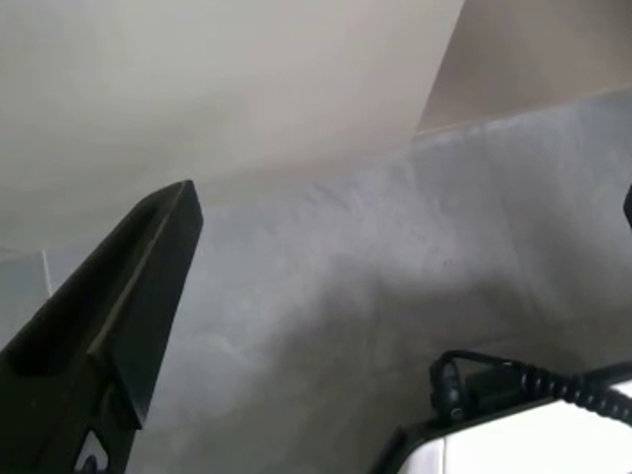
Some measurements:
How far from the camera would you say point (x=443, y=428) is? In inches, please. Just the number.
17.8
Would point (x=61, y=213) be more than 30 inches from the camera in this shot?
No.
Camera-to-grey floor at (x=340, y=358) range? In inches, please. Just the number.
26.0
